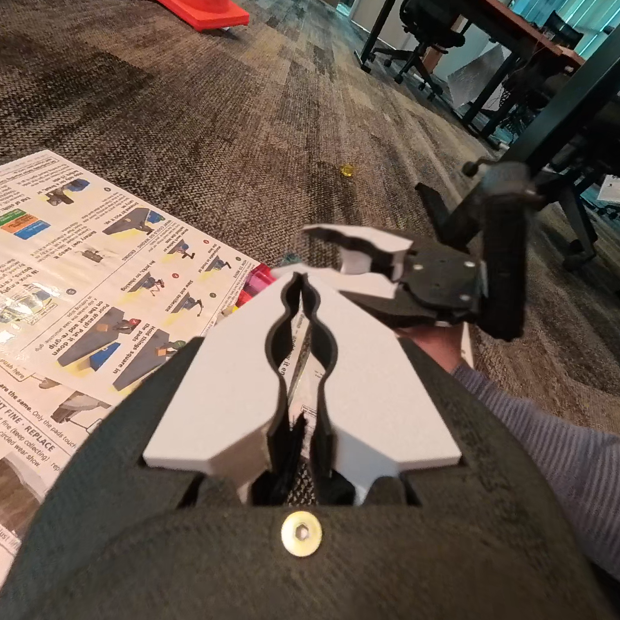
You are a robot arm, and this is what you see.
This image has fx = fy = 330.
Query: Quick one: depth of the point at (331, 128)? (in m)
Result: approximately 1.118 m
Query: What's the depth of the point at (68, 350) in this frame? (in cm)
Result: approximately 30.4 cm
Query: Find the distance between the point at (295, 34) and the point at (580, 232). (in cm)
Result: approximately 192.7 cm
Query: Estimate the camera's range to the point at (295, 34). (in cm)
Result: approximately 200.6 cm
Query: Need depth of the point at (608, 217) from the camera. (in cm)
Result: approximately 322.5 cm
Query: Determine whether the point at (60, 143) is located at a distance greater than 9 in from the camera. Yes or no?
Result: yes
